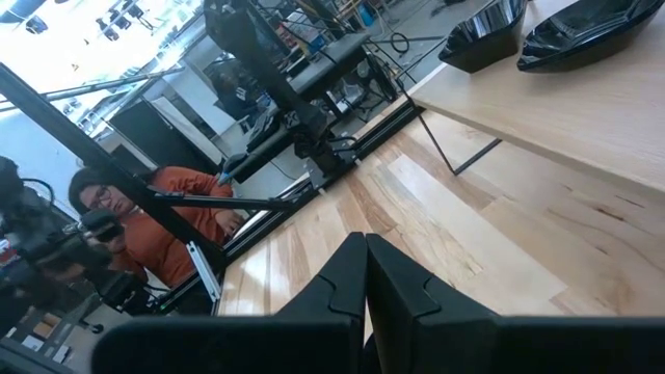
* **the surface at x=487, y=129 distance from lens (inches):** 11.4
* **farther one between the surface at x=29, y=48 and the surface at x=618, y=100:** surface at x=29, y=48
* **more distant of the surface at x=266, y=136 / the surface at x=536, y=100:** surface at x=266, y=136
* **range to the surface at x=174, y=301 (inches):** 32.6
* **the surface at x=29, y=48 → the surface at x=266, y=136 length (inches):** 150.5
* **the surface at x=556, y=331 depth (from camera) (inches):** 1.4
